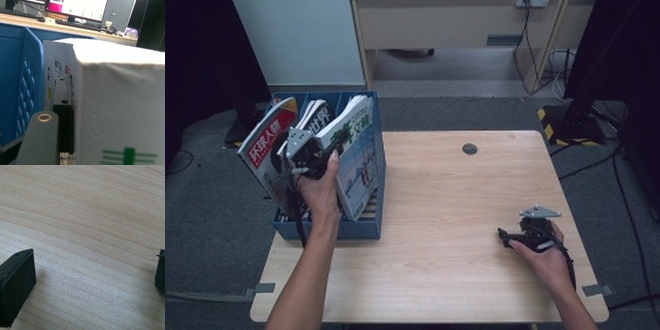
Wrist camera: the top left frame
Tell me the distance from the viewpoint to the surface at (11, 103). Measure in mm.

209 millimetres.

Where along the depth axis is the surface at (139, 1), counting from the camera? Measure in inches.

86.6 inches.

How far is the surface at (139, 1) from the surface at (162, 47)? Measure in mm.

1012 millimetres.

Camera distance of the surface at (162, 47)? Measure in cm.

146.8 centimetres.

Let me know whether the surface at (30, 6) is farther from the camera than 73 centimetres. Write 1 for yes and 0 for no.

1

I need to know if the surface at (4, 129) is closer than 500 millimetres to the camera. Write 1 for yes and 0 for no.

1

